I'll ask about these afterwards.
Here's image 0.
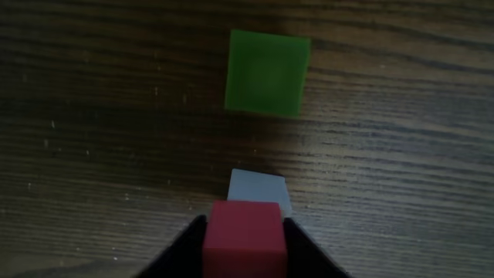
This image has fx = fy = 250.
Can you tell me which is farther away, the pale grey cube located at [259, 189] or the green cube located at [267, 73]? The pale grey cube.
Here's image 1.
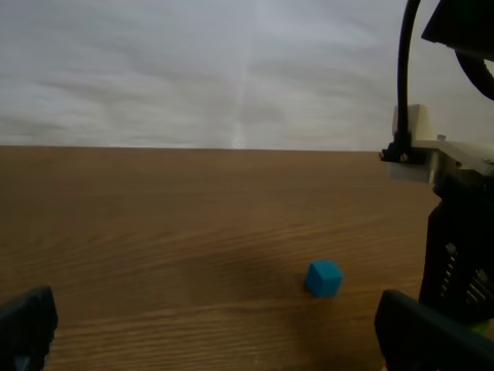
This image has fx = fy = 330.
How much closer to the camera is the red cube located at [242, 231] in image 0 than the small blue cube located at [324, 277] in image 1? 269 mm.
